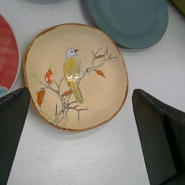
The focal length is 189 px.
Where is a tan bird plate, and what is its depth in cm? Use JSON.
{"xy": [76, 77], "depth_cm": 35.3}
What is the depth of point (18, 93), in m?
0.129
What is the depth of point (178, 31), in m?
0.487
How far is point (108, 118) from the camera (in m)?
0.341
